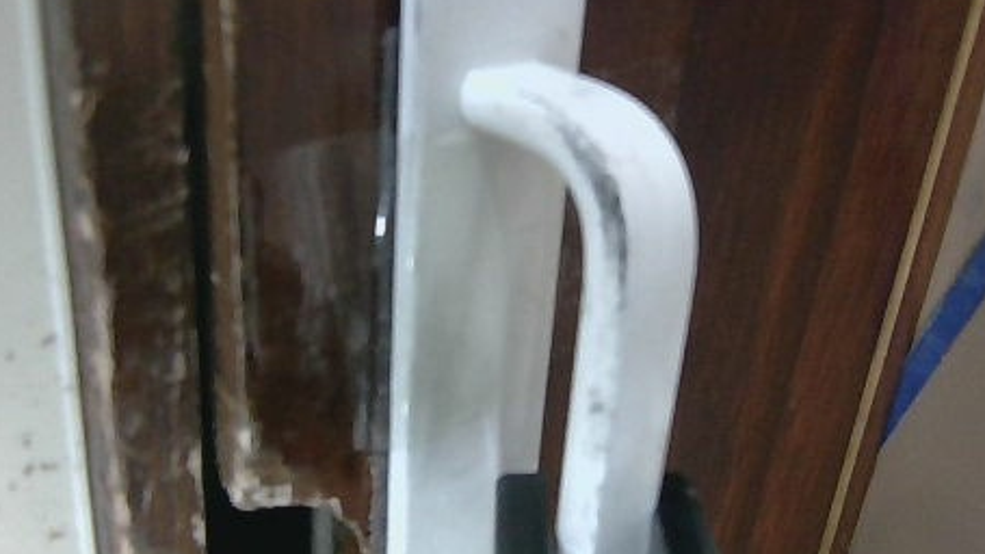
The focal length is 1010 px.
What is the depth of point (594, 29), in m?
0.153
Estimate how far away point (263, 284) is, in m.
0.131
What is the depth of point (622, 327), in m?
0.124
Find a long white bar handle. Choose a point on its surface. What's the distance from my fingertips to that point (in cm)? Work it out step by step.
Where the fingertips would meet: at (596, 525), depth ≈ 15.9 cm
Long white bar handle: at (503, 126), depth ≈ 12.9 cm
Ahead = object depth − fingertip depth = 12.9 − 15.9 = -3.0 cm
Right of the fingertips ≈ -1.4 cm
Down from the fingertips ≈ -5.8 cm
Straight-line distance = √(ahead² + right² + down²) = √((-3.0)² + (-1.4)² + (-5.8)²) = 6.7 cm
